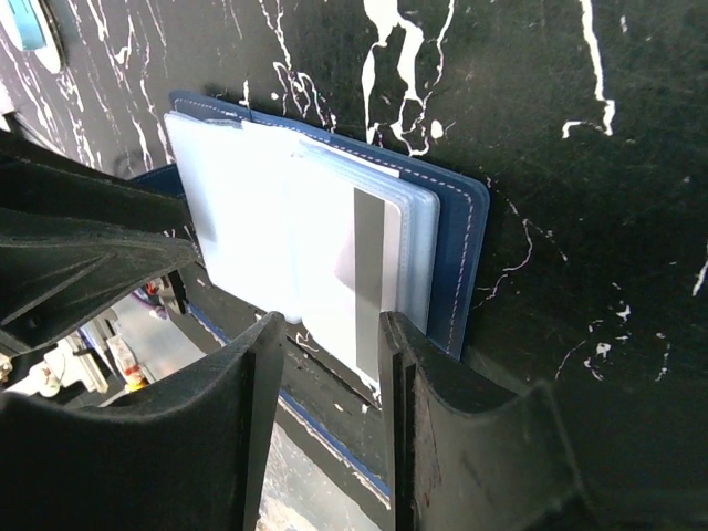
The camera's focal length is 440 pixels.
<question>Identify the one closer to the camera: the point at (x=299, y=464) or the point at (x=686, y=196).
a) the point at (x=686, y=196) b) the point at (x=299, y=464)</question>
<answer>a</answer>
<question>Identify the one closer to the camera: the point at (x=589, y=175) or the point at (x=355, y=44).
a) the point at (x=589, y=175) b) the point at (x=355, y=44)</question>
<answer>a</answer>
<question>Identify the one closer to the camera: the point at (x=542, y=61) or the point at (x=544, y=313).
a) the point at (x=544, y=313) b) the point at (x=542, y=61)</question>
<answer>b</answer>
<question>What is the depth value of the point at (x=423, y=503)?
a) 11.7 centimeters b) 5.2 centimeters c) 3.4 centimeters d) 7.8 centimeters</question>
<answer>d</answer>
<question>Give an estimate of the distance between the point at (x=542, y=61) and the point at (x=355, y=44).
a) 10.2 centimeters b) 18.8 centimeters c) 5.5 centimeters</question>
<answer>c</answer>
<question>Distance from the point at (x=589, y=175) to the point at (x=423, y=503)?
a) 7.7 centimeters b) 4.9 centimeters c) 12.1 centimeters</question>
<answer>a</answer>
